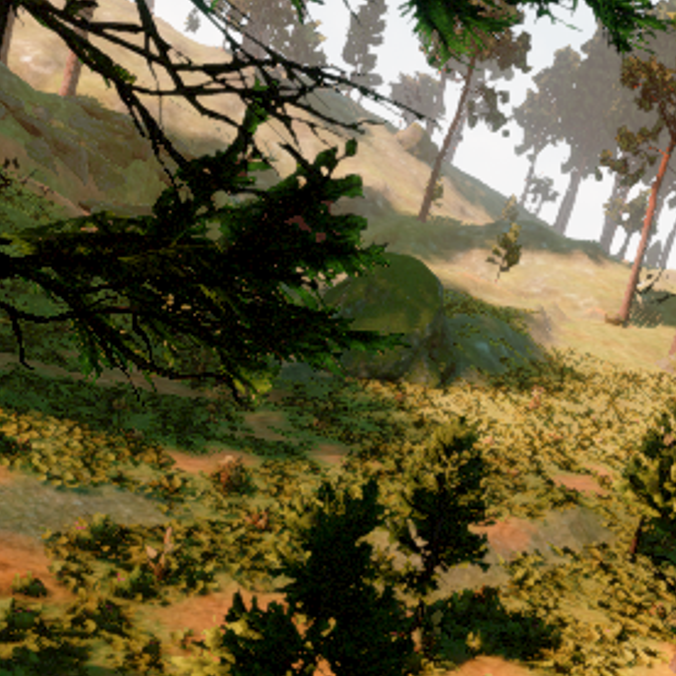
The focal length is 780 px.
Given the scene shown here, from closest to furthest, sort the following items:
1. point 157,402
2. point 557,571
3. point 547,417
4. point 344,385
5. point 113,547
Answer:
point 113,547 < point 557,571 < point 157,402 < point 547,417 < point 344,385

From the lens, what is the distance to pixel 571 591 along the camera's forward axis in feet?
46.7

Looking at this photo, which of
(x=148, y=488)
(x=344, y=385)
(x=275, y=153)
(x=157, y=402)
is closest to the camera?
(x=148, y=488)

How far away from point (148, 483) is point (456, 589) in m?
6.43

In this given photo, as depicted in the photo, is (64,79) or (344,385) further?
(64,79)

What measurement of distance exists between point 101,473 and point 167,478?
1313 millimetres

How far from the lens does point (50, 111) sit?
51.4m

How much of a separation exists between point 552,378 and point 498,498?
15500mm

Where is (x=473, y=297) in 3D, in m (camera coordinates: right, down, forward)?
(6.84, -1.79, 39.16)

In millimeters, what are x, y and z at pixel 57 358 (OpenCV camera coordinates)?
(-7925, 936, 25350)

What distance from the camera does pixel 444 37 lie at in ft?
15.3

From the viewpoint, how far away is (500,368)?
31629 mm

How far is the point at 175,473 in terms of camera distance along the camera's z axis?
1698 centimetres

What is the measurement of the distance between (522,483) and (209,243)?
14.1m

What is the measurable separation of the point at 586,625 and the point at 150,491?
8.70 metres

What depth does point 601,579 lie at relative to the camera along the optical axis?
14703 mm

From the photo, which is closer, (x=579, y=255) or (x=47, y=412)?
(x=47, y=412)

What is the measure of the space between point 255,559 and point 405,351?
15824mm

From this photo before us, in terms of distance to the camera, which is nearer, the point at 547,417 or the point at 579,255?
the point at 547,417

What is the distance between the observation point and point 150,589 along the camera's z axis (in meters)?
12.7

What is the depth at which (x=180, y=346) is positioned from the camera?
561cm

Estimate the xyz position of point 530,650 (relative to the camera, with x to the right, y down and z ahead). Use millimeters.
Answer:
(3141, 5147, 11948)

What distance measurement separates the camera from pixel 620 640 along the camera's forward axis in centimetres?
1241
